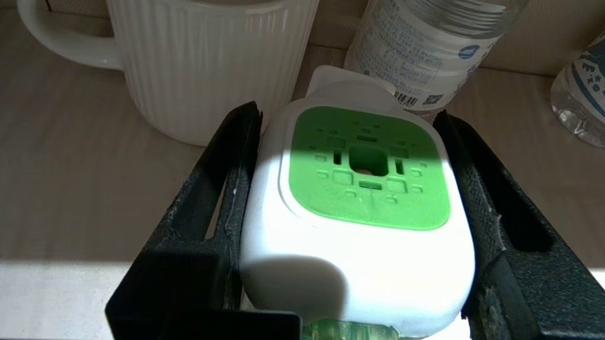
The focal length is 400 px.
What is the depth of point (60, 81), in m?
0.221
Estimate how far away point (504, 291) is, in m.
0.072
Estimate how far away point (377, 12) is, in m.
0.204
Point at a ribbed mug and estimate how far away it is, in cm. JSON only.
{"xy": [206, 23], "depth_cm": 15.1}
